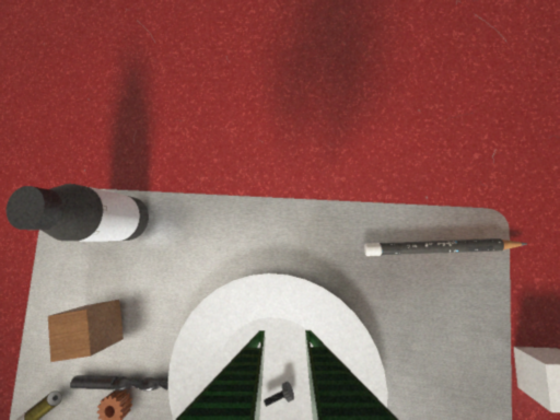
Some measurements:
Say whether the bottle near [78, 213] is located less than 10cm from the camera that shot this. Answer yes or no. No.
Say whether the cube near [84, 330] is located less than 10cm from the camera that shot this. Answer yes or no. No.
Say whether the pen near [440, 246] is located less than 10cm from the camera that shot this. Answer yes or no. No.
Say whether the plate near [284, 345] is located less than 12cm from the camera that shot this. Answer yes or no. No.
